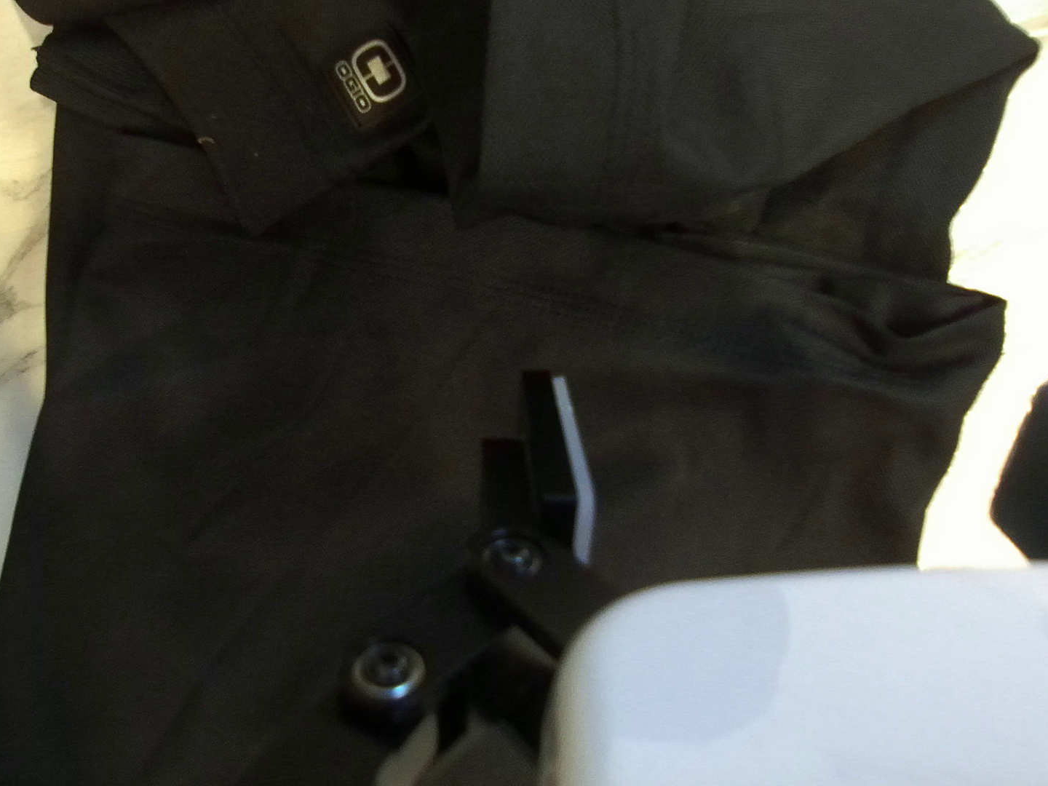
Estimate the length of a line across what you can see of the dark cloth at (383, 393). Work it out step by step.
Actual span ≈ 27.2 cm
Opposite edges: (45, 393), (975, 393)
Span in pixels = 975 - 45 = 930 px
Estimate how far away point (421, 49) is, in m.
0.20
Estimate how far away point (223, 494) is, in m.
0.24
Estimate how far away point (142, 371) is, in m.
0.24
